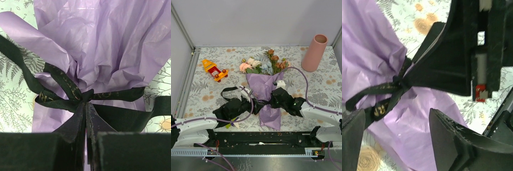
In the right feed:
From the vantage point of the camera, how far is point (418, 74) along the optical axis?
199mm

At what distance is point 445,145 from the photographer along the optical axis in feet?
0.324

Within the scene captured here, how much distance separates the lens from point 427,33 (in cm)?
37.8

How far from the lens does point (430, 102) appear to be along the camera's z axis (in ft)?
0.875

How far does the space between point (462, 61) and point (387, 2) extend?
27.0cm

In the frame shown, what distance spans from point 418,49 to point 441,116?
24.6cm

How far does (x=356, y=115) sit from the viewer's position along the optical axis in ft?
0.374

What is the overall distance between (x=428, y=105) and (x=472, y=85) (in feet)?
0.366

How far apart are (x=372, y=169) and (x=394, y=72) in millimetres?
137

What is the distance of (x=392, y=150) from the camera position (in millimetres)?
205

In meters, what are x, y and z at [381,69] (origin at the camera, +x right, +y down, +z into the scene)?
(-0.064, -0.022, 0.235)

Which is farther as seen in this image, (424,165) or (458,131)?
(424,165)

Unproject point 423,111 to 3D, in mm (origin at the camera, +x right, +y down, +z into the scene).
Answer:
(-7, 39, 252)

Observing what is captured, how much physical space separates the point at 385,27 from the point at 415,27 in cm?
12.3

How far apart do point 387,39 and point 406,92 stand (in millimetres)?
82

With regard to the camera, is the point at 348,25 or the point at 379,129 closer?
the point at 379,129

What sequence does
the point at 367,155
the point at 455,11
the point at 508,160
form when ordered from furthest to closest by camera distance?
the point at 367,155, the point at 455,11, the point at 508,160

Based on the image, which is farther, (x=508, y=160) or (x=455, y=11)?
(x=455, y=11)

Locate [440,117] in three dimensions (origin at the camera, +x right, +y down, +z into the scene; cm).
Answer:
(0.8, 2.2, 11.8)

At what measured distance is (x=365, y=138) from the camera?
23.2 centimetres

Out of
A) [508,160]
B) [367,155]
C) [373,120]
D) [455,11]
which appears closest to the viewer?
[508,160]

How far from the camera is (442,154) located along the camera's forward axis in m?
0.102

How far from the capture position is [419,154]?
9.25 inches
